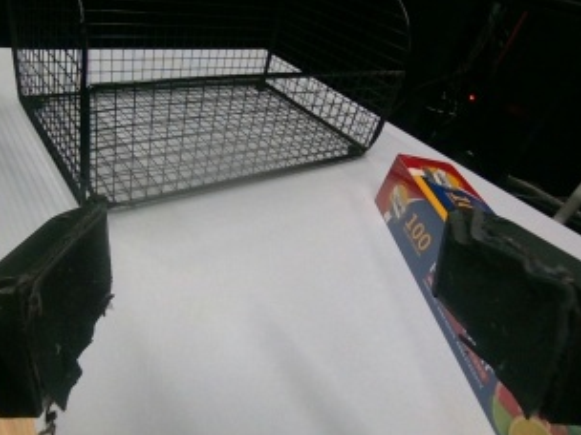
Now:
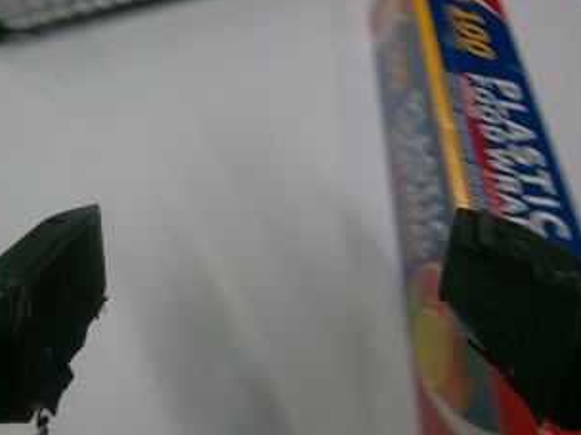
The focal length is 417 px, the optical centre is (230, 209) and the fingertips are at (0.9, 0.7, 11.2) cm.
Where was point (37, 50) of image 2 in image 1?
[134, 220]
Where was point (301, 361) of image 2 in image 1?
out of view
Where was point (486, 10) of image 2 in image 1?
[468, 195]
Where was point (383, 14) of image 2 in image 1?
[390, 198]
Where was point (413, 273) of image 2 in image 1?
[491, 391]
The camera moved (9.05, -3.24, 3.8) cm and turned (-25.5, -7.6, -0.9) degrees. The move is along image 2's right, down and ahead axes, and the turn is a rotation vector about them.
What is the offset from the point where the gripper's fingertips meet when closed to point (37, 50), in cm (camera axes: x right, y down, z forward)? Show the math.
Same point in image 1: (134, 220)
Lens distortion: small
Corrected for the turn = (134, 220) rotated by (25.5, 7.6, 0.9) degrees = (187, 24)
Parallax in x = 187 − 37 = 150 px
Pixels from centre = 187 − 230 = -43 px
Depth = (focal length × move right − pixels from centre × move ahead) ÷ parallax = (417 × 9.05 − (-43) × 3.8) ÷ 150 = (3773.85 − (-163.4)) ÷ 150 = 3937.25 ÷ 150 = 26.2 cm
Right of the camera ≈ -12.3 cm
Down from the camera ≈ -10.1 cm
Offset = (right, down, depth) − fingertips = (-12.3, -10.1, 26.2) − (0.9, 0.7, 11.2) = (-13.2, -10.8, 15.0) cm
Between the fingers? no
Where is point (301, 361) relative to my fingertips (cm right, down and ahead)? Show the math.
Same point in image 1: out of view, so can't triangulate
Estimated depth ≈ 18.5 cm
Right of the camera = (x − centre x) × depth ÷ focal length = (301 − 230) × 18.5 ÷ 417 = 3.1 cm
Down from the camera = (y − centre y) × depth ÷ focal length = (361 − 209) × 18.5 ÷ 417 = 6.7 cm
Offset = (right, down, depth) − fingertips = (3.1, 6.7, 18.5) − (0.9, 0.7, 11.2) = (2.2, 6.0, 7.3) cm
Between the fingers? no
